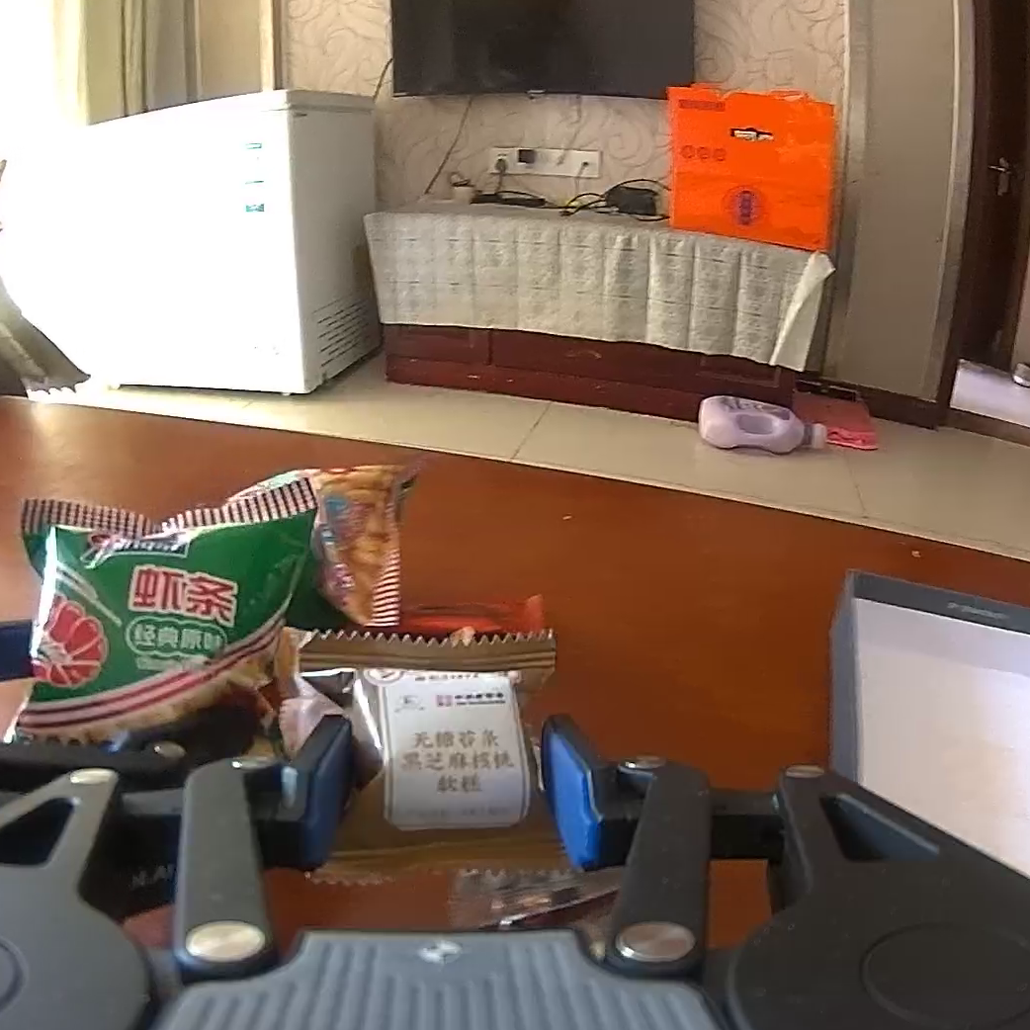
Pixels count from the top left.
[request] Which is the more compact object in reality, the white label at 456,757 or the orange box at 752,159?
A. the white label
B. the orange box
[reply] A
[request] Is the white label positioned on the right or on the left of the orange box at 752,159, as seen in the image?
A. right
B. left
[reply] B
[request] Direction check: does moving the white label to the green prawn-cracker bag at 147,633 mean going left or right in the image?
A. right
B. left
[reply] B
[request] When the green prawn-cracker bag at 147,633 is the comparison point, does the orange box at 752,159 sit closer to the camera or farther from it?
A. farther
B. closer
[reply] A
